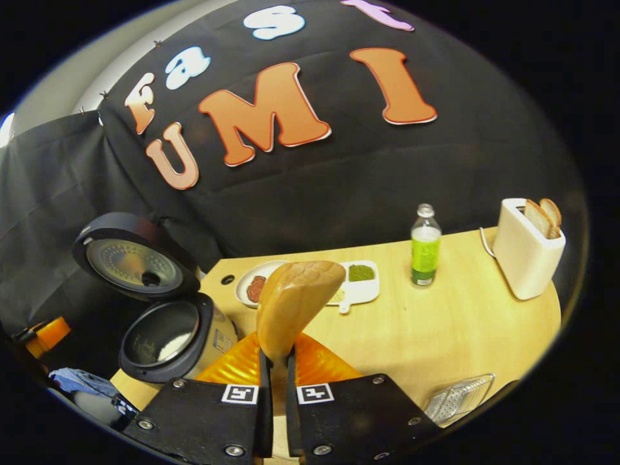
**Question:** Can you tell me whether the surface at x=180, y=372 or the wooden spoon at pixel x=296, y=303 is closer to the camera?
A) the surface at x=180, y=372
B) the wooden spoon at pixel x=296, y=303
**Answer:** B

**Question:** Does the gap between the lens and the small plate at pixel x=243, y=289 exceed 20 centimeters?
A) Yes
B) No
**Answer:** A

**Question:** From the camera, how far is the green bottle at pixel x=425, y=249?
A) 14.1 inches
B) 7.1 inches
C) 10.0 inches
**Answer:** A

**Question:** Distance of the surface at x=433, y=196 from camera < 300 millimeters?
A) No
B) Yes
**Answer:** A

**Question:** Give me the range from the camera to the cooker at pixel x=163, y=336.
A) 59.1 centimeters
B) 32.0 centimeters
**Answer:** B

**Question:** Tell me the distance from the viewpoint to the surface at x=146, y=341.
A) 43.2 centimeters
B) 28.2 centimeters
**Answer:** B

